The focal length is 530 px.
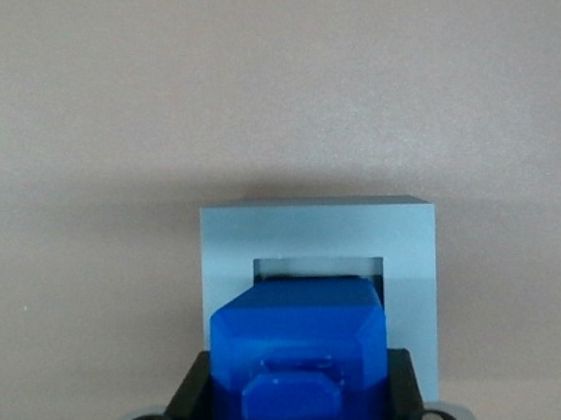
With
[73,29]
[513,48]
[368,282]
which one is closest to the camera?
[368,282]

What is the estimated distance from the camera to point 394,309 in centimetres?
18.8

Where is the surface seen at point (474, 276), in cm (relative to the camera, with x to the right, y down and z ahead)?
(10.3, 3.5, 27.3)

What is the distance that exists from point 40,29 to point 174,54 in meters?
0.073

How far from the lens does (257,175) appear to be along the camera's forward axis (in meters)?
0.283

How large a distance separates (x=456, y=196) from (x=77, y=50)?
8.47 inches

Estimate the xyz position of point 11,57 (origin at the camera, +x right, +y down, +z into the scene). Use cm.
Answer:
(-14.2, -8.2, 29.4)

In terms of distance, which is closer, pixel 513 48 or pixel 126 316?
pixel 513 48

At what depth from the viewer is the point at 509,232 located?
0.269 metres

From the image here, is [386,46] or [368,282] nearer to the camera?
[368,282]

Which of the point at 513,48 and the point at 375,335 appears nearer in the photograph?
the point at 375,335

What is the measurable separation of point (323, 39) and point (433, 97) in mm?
66

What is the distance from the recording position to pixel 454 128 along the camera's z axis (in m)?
0.269

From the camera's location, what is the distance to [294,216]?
7.42 inches

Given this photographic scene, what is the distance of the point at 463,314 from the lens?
0.902 ft

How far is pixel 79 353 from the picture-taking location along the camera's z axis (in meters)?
0.300

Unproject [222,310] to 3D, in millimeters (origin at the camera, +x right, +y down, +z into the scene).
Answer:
(-15, 27, 145)

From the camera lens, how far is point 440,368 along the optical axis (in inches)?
10.94

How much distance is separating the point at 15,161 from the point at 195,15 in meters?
0.123

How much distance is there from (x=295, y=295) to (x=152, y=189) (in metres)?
0.151

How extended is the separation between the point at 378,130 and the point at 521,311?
0.123 meters

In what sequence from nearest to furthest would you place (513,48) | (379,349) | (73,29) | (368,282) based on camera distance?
(379,349), (368,282), (513,48), (73,29)

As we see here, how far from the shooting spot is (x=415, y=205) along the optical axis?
184mm
